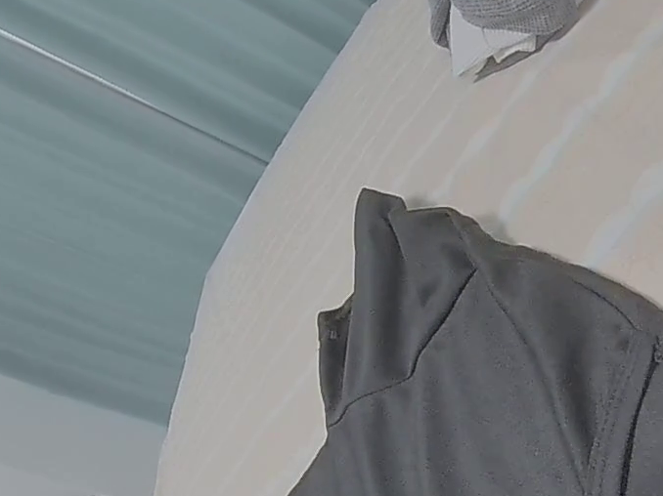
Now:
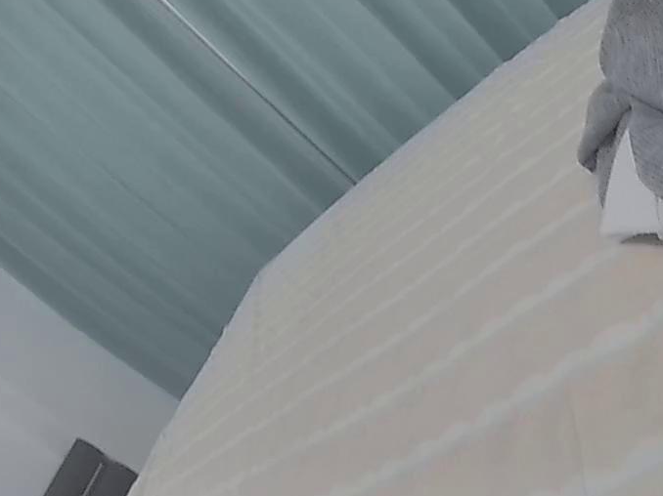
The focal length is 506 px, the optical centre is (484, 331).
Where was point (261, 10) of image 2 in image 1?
[133, 30]
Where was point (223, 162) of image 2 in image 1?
[141, 185]
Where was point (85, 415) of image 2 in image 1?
[94, 471]
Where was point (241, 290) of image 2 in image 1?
[197, 302]
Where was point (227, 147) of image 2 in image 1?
[141, 170]
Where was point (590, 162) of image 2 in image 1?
[442, 38]
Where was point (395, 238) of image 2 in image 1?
[313, 176]
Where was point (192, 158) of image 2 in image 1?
[111, 192]
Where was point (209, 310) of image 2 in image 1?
[174, 332]
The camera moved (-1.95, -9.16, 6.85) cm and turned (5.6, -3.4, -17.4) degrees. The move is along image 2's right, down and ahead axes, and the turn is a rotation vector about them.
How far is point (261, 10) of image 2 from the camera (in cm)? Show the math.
Match in image 1: (133, 30)
Lens distortion: too large to triangulate
Depth ≈ 121.7 cm
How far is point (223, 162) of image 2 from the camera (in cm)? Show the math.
Match in image 1: (141, 185)
Lens distortion: too large to triangulate
Depth ≈ 153.4 cm
